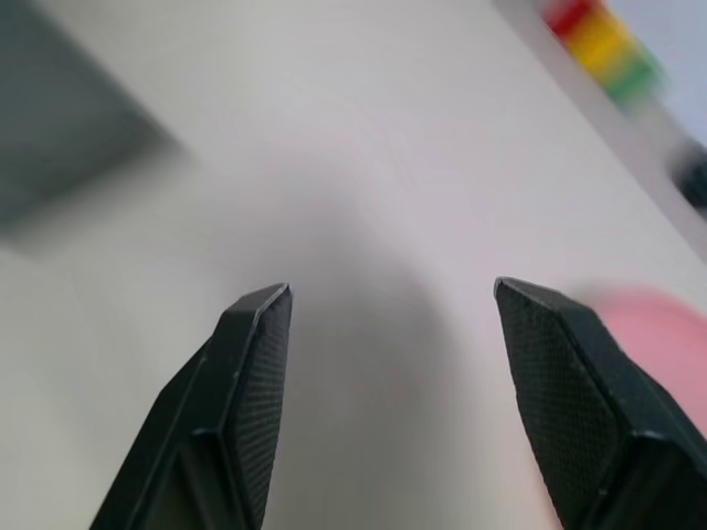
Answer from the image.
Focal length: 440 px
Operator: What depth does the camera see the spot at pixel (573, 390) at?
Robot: About 6.5 cm
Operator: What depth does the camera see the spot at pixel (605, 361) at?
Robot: About 6.3 cm
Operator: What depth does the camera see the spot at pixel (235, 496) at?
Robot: About 6.3 cm
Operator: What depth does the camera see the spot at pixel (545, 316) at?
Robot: About 7.5 cm
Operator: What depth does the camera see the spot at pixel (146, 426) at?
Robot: About 6.1 cm
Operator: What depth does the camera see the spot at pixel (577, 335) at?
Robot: About 6.7 cm
